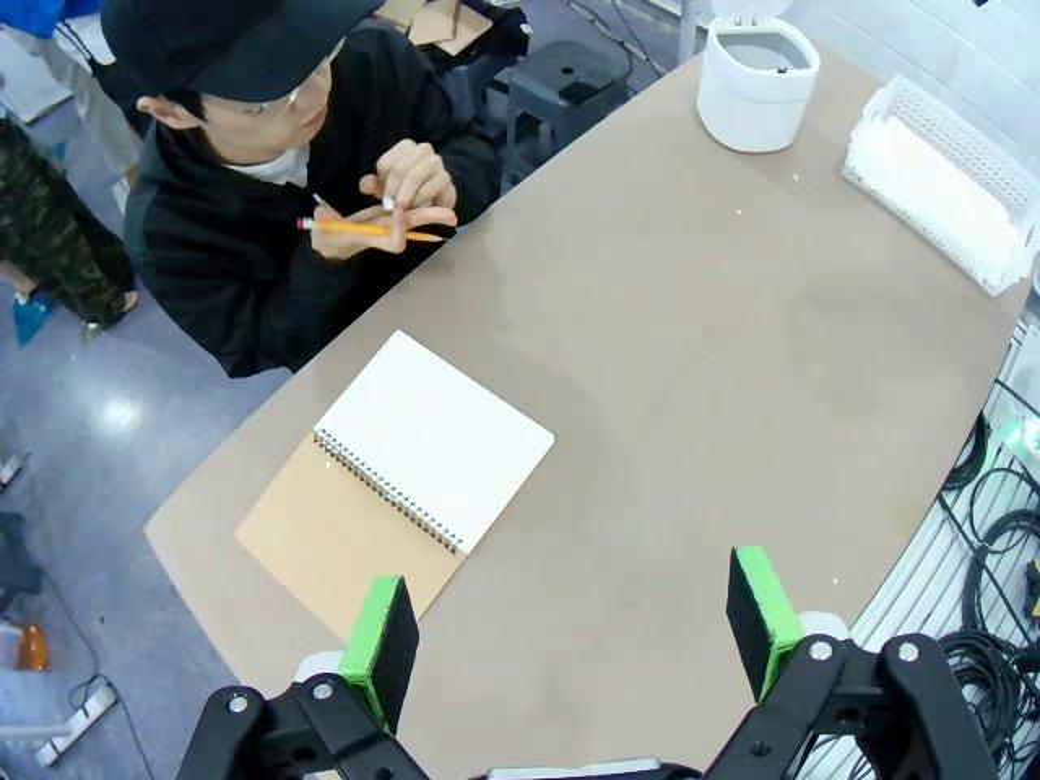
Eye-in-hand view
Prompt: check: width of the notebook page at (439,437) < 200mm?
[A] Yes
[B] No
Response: A

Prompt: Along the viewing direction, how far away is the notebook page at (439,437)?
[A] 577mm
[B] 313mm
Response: A

